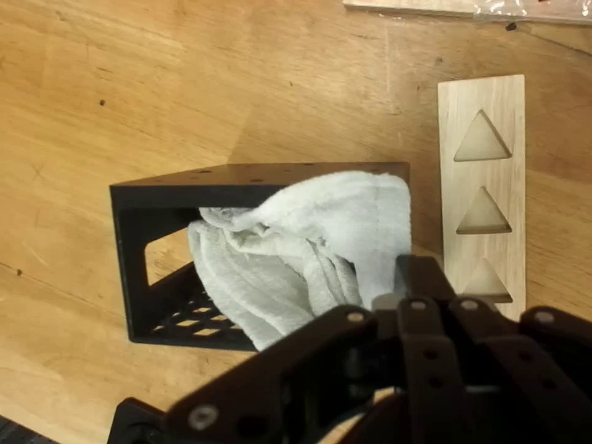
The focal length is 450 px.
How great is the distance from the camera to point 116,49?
13.71 inches

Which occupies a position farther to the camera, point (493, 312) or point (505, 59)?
point (505, 59)

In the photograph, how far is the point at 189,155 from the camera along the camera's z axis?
1.145ft

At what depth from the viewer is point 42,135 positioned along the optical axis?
379 mm

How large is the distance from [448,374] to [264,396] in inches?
1.46

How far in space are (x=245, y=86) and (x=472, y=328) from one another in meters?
0.261

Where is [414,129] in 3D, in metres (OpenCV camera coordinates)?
(0.080, -0.063, 0.302)

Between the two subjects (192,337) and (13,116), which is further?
(13,116)

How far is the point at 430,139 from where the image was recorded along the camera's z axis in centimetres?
30.1

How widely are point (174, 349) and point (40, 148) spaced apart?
0.194m

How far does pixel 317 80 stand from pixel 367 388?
239 mm

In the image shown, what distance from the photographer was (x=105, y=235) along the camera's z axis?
38.2cm

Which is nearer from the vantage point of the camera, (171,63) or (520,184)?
(520,184)

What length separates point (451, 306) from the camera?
12.4 cm

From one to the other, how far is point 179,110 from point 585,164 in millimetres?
284

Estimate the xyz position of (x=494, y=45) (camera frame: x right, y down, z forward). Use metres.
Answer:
(0.127, -0.112, 0.279)

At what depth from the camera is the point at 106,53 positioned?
35.1 centimetres

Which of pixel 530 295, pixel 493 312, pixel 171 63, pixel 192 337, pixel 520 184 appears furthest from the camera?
pixel 171 63

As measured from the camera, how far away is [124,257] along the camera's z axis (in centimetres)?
23.3

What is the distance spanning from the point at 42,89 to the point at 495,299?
1.227 ft

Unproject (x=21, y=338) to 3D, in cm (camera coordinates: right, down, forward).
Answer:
(-24.3, 10.4, 42.6)

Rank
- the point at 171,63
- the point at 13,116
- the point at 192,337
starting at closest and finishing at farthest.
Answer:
the point at 192,337 < the point at 171,63 < the point at 13,116

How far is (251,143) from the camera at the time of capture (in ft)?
1.098
